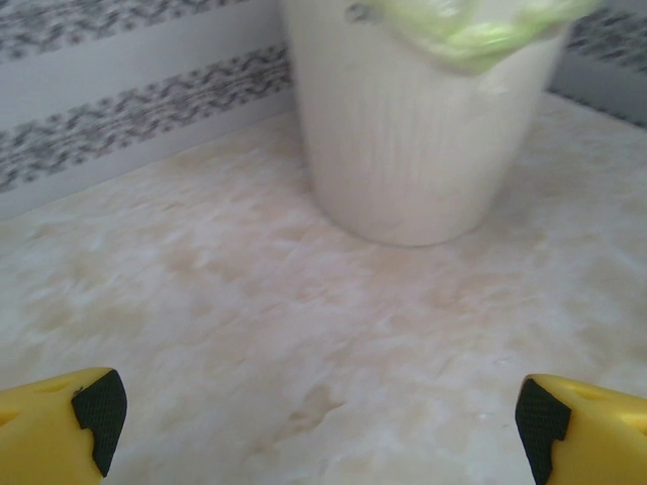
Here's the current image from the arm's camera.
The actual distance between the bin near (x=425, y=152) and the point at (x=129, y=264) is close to 32.7 centimetres.
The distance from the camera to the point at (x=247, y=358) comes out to 34.7 centimetres.
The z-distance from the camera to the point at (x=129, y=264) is 43.3 centimetres.
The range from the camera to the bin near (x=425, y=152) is 33.8 centimetres.
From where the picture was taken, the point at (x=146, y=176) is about 54.3 centimetres away.
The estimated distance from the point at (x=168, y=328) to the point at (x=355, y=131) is 24.9 centimetres.
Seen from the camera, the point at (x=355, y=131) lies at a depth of 34.4 centimetres.
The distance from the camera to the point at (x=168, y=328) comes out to 37.4 centimetres.
